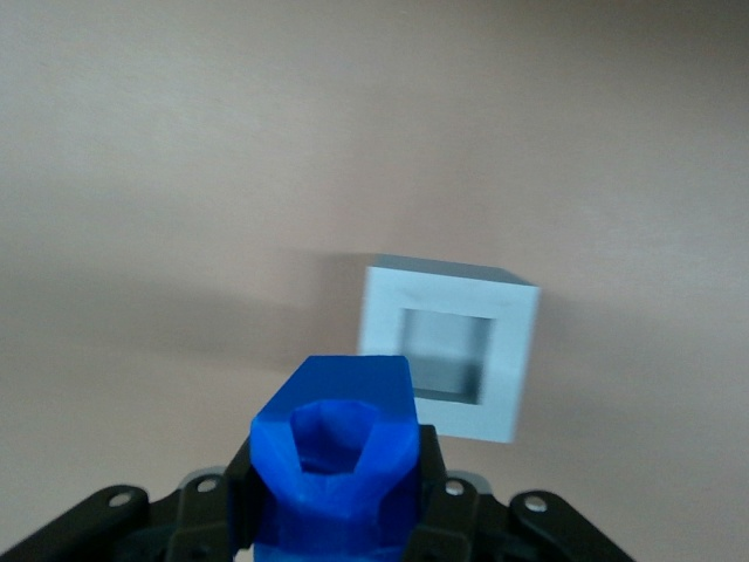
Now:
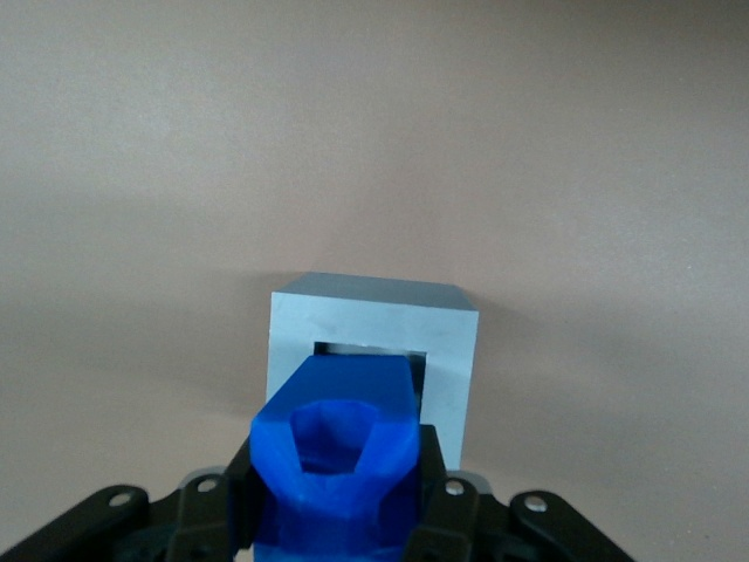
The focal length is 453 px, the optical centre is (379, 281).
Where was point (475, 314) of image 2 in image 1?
[535, 288]
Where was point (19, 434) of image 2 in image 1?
[118, 389]
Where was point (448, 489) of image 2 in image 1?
on the gripper
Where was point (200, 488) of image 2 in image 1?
on the gripper
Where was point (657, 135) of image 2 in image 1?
[679, 145]
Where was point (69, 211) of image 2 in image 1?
[172, 195]
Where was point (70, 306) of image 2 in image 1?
[168, 278]
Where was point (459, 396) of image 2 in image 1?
[518, 355]
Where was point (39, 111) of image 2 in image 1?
[150, 109]
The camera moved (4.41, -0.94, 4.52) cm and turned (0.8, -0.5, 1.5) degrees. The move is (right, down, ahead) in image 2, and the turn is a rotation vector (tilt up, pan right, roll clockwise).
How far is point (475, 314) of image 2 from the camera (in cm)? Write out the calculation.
Match in image 1: (535, 288)
Lens distortion: small
With the camera's turn undone = (535, 288) rotated by (-0.8, 0.5, -1.5) degrees = (540, 290)
Parallax in x = 540 - 475 = 65 px
Pixels from centre = 540 - 379 = 161 px
Depth = (focal length × move right - pixels from centre × move ahead) / parallax = (453 × 4.41 - 161 × 4.52) / 65 = (1997.73 - 727.72) / 65 = 1270.01 / 65 = 19.5 cm
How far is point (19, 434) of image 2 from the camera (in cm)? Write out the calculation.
Match in image 1: (118, 389)
Lens distortion: small
With the camera's turn undone = (118, 389) rotated by (-0.8, 0.5, -1.5) degrees = (125, 402)
Parallax in x = 125 - 19 = 106 px
Pixels from centre = 125 - 379 = -254 px
Depth = (focal length × move right - pixels from centre × move ahead) / parallax = (453 × 4.41 - (-254) × 4.52) / 106 = (1997.73 - (-1148.08)) / 106 = 3145.81 / 106 = 29.7 cm
